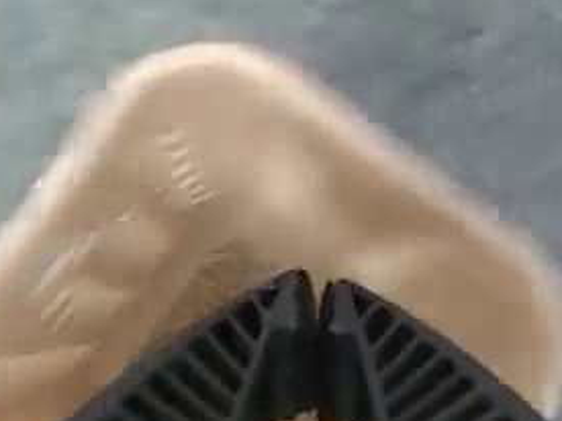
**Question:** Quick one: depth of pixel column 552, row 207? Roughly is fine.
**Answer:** 29 cm

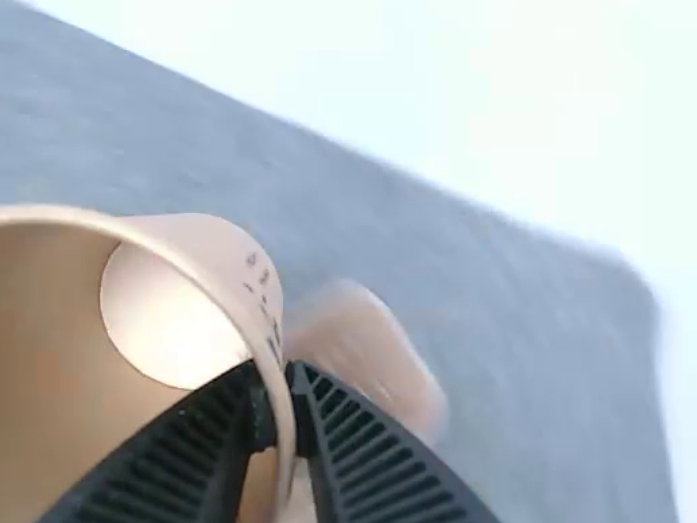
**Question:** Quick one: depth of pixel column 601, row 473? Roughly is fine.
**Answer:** 50 cm

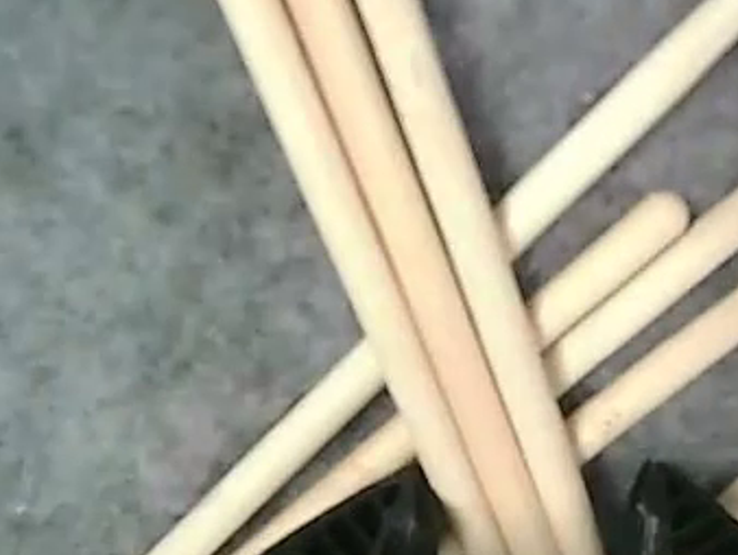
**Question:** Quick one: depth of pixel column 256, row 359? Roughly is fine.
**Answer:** 12 cm

